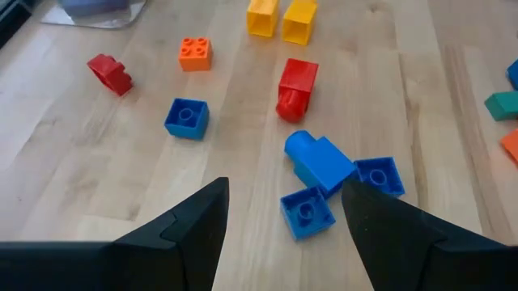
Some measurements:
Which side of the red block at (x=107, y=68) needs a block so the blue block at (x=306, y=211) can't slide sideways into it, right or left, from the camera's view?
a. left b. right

b.

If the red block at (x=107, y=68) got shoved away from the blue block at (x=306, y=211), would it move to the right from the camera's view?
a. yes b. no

b.

